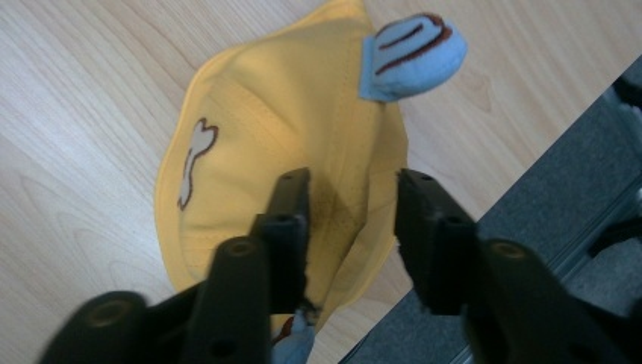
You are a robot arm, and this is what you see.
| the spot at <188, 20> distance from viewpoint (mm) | 224 |
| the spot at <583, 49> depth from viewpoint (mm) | 290 |
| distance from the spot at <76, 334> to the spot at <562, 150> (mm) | 1257 |
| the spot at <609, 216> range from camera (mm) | 1076 |
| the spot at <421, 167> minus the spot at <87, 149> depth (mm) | 48 |
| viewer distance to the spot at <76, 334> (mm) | 50 |
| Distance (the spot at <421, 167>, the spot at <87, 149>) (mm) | 239 |
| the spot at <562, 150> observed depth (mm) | 1019 |
